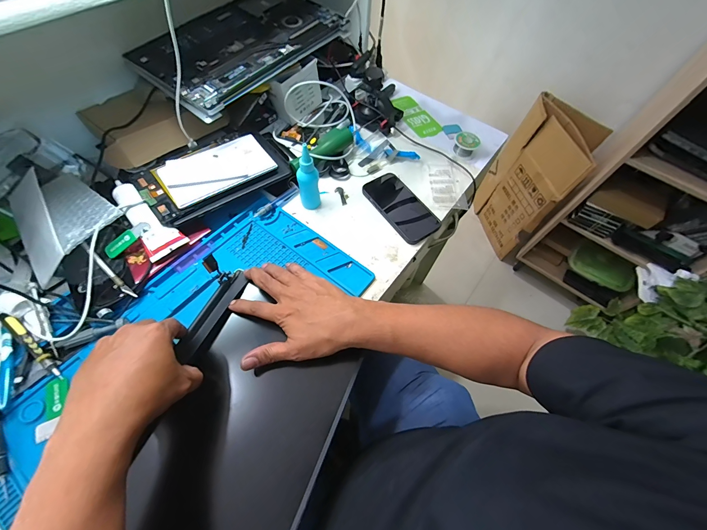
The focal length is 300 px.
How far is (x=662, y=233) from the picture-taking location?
0.894 metres

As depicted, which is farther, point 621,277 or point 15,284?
point 621,277

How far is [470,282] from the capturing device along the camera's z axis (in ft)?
4.676

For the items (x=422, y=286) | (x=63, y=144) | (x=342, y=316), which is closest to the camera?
(x=342, y=316)

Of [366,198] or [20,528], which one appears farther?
[366,198]

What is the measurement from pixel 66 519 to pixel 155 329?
0.488ft

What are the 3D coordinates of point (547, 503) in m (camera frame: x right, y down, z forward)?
(0.125, 0.154, 0.194)

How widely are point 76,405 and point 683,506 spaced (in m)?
0.413

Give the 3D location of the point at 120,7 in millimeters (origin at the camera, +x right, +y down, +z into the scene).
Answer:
(-381, -421, 492)

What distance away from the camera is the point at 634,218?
903 millimetres

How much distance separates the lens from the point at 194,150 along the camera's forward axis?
526 millimetres

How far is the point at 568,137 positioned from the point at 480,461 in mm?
1109

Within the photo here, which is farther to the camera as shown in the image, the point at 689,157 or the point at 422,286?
the point at 422,286

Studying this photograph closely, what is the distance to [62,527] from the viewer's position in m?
0.207

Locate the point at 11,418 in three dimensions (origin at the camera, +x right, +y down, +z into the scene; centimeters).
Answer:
(-39.8, 17.8, 35.0)

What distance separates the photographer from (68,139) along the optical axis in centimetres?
52.1

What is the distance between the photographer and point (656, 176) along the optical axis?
784 mm

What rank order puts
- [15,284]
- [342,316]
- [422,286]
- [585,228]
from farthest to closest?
[422,286]
[585,228]
[15,284]
[342,316]

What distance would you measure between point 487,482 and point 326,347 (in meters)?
0.203

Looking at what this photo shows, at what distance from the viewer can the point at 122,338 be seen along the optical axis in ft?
0.970

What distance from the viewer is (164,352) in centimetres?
29.8

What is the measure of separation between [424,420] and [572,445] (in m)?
0.340

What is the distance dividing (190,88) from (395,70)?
4.448 feet
